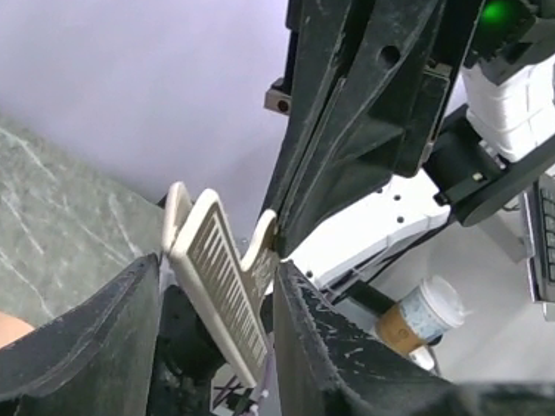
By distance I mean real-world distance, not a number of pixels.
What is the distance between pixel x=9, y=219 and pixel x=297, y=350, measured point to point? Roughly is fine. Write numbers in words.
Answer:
Twenty-three inches.
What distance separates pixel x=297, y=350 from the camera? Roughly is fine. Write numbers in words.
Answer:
Four inches.
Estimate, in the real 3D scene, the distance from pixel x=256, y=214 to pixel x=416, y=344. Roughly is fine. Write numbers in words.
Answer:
Thirteen inches.
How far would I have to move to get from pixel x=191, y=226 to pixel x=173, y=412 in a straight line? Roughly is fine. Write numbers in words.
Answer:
Nineteen inches.
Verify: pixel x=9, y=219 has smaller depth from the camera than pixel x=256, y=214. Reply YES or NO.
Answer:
YES.
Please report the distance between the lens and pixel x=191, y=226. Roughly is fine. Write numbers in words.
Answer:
Five inches.
